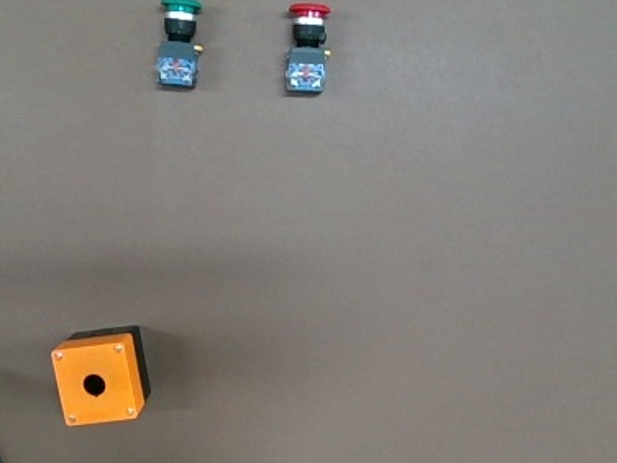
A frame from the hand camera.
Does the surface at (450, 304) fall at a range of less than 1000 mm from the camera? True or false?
true
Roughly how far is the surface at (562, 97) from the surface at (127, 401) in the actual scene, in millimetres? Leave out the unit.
511
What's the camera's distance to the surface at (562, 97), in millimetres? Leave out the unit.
628
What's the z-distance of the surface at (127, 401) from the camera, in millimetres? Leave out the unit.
597
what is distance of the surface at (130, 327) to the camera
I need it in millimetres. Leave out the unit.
650
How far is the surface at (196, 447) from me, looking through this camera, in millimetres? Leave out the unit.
670
